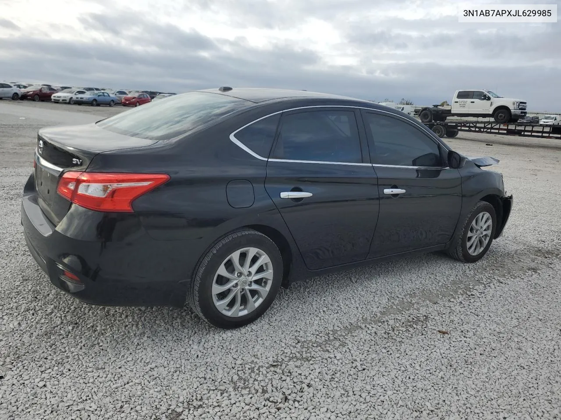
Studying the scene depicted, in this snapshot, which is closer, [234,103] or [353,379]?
[353,379]

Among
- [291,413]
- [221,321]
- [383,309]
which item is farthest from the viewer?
[383,309]

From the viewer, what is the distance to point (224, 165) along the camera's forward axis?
2.92 meters

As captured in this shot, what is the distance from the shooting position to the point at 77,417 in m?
2.30

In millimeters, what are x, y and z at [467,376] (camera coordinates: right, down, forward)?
(1168, 1039, 2854)

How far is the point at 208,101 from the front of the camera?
11.8ft

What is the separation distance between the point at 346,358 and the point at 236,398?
0.80m

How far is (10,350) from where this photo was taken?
279 cm

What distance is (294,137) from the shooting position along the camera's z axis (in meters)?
3.35

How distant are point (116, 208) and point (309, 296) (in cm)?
184

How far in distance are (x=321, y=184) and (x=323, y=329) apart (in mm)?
1053

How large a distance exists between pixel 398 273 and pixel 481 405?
6.22 ft

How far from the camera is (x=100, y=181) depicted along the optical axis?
258cm

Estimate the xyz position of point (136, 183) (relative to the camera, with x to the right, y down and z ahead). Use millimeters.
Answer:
(-824, -150, 2623)

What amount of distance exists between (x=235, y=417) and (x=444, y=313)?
202 cm

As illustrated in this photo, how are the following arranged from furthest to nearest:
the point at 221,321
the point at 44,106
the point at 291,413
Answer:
the point at 44,106 → the point at 221,321 → the point at 291,413

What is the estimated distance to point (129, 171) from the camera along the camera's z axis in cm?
262

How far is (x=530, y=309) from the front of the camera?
383 centimetres

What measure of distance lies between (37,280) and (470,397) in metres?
3.27

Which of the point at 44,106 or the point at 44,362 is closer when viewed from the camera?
the point at 44,362

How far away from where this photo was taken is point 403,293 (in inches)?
157

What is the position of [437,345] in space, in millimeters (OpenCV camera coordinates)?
(1094, 944, 3180)

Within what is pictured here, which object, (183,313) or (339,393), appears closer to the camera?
(339,393)
